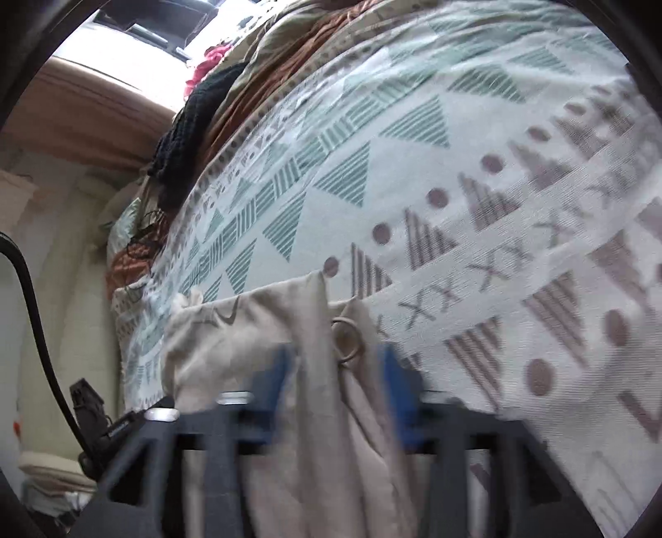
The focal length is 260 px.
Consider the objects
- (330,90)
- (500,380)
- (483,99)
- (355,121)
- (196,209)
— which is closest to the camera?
(500,380)

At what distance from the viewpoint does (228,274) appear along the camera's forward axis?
301 mm

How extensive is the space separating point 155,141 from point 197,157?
35.31 inches

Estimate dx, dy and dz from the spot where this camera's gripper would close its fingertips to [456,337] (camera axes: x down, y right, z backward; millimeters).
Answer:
(-9, 62, 11)

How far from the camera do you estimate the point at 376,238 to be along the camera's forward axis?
0.173 m

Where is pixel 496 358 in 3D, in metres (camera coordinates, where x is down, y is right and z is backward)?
(0.035, 0.078, -0.100)

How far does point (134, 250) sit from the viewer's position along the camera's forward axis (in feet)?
2.582

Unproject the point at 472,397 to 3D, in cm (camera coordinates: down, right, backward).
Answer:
(5.5, 6.7, -10.2)

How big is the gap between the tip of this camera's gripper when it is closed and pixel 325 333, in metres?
0.014

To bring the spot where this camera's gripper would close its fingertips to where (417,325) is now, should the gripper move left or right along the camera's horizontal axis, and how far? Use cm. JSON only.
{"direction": "right", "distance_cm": 4.5}

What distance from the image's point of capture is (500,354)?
10.0 cm

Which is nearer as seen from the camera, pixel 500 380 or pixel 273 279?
pixel 500 380

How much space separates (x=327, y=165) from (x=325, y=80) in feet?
0.729

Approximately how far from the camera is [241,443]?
60 mm

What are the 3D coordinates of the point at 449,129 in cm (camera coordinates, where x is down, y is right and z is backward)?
(-11.8, 8.8, -15.3)

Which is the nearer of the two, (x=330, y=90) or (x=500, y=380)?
(x=500, y=380)

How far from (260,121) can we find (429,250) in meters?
0.472

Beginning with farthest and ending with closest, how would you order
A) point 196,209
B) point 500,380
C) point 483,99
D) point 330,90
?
point 196,209 → point 330,90 → point 483,99 → point 500,380

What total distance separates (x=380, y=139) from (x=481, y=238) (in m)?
0.135

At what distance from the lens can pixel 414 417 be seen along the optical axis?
0.072m

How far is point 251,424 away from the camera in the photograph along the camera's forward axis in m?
0.070

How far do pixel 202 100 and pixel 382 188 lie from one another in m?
0.772

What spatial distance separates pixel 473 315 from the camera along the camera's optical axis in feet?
0.377

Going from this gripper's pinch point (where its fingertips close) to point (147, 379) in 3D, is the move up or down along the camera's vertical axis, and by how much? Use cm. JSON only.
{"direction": "down", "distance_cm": 20.3}

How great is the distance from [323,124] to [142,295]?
859 millimetres

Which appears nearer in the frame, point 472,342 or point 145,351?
point 472,342

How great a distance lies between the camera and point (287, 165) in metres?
0.292
